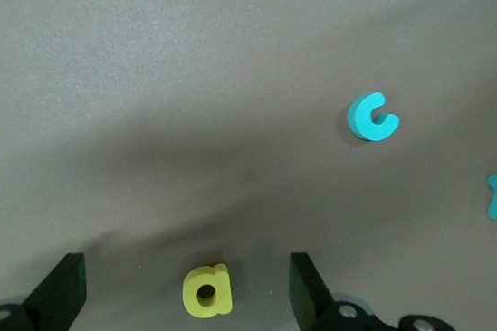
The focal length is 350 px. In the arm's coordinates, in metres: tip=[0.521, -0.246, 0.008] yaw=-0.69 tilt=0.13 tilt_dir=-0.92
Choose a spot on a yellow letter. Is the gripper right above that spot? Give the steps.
Yellow letter: pixel (205, 284)
Spot straight below the gripper: (186, 245)
Gap right in the picture: about 0.009 m
Gap up in the picture: about -0.022 m
Picture right, in the arm's axes = (cos(yaw), sin(yaw)) = (cos(-0.69), sin(-0.69)) = (0.771, -0.637)
Picture up, in the arm's axes = (-sin(yaw), cos(yaw)) = (0.637, 0.771)
Move = gap right * picture right + gap up * picture up = 0.009 * (0.771, -0.637) + (-0.022) * (0.637, 0.771) = (-0.007, -0.023) m
Target = tip + move = (0.521, -0.246) + (-0.007, -0.023) = (0.514, -0.269) m
Length of the move = sqrt((-0.007)^2 + (-0.023)^2) = 0.024 m
Lined up (within 0.02 m)? 0.024 >= 0.02, so no
